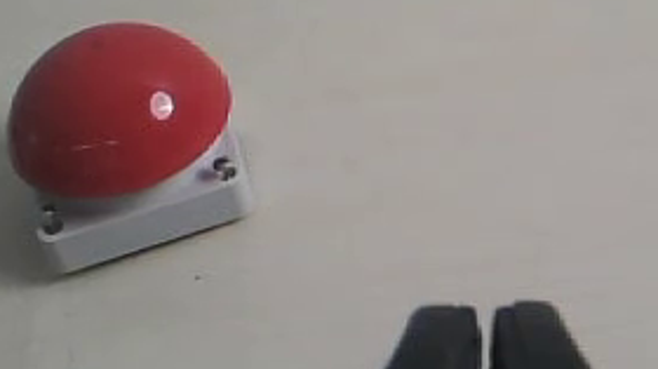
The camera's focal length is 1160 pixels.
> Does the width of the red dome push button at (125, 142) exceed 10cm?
No
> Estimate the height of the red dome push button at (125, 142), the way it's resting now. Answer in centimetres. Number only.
7.5
